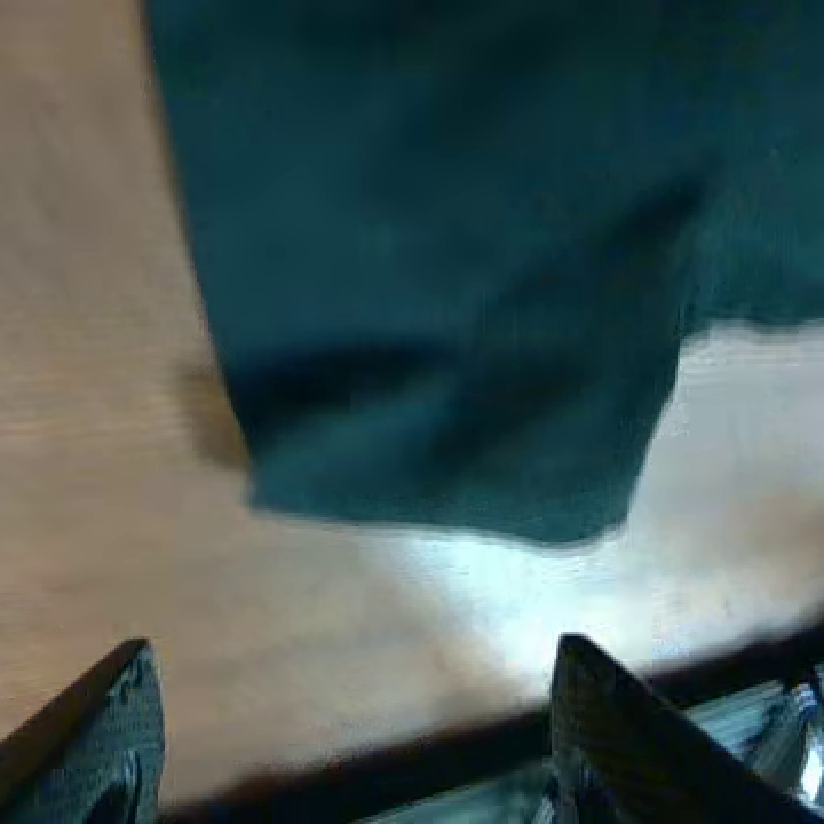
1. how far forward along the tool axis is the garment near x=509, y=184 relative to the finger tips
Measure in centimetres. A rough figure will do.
9
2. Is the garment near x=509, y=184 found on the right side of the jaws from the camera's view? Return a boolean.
true
